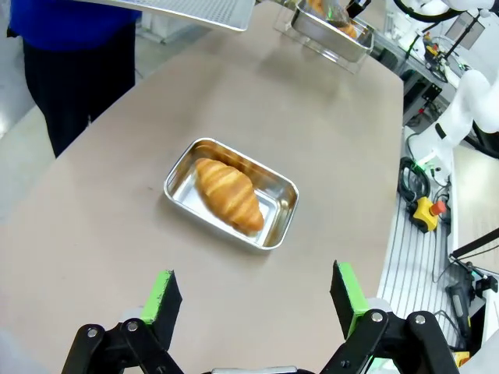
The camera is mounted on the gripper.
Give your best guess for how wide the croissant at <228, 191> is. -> 3.0 inches
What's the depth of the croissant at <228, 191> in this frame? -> 16.3 inches
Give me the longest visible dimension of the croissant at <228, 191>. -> 5.1 inches
